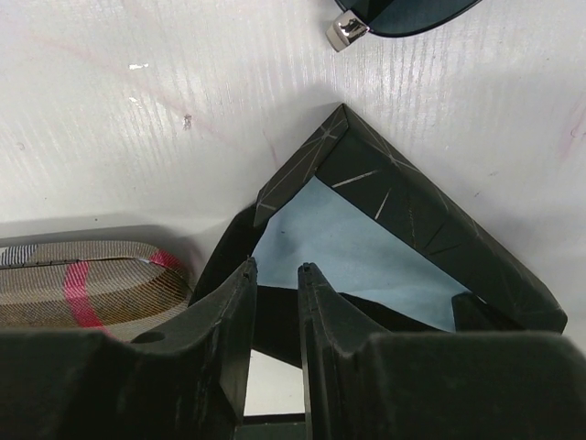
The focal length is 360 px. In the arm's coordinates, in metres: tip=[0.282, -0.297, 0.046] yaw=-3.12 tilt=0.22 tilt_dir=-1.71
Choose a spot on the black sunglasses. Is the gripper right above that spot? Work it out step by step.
Black sunglasses: at (402, 14)
Going straight down, the gripper lands at: (279, 240)
Offset right in the image ≈ 0.038 m
Offset up in the image ≈ 0.091 m
Image right, in the arm's axes = (cos(yaw), sin(yaw)) = (cos(-3.12), sin(-3.12)) = (-1.000, -0.022)
Image up, in the arm's axes = (-sin(yaw), cos(yaw)) = (0.022, -1.000)
Move = offset right × image right + offset up × image up = 0.038 × (-1.000, -0.022) + 0.091 × (0.022, -1.000) = (-0.036, -0.092) m
New position = tip + move = (0.282, -0.297) + (-0.036, -0.092) = (0.246, -0.389) m
Length of the move = √((-0.036)² + (-0.092)²) = 0.099 m
Lined up (within 0.02 m)? 0.099 ≥ 0.02, so no
